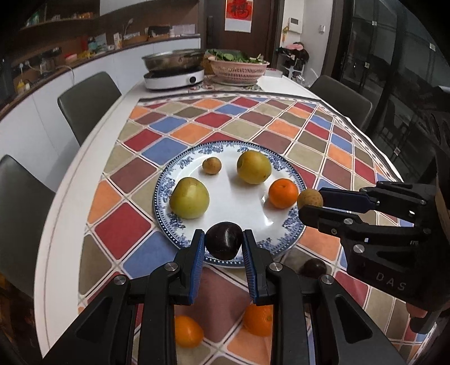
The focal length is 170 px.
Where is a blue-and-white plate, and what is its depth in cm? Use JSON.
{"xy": [241, 203], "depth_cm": 23.3}
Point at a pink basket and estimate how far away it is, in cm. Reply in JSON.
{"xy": [238, 72], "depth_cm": 51.1}
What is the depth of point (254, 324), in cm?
11.6
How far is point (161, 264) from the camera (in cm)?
17.7
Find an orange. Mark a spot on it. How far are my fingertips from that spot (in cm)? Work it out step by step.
Where the fingertips would meet: at (222, 235), depth ≈ 13.1 cm
Orange: at (283, 191), depth ≈ 20.9 cm
Ahead = object depth - fingertip depth = 20.9 - 13.1 = 7.8 cm
Right of the fingertips ≈ 7.7 cm
Down from the fingertips ≈ -3.3 cm
Distance = √(ahead² + right² + down²) = √(7.8² + 7.7² + (-3.3)²) = 11.4 cm
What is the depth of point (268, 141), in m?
0.336
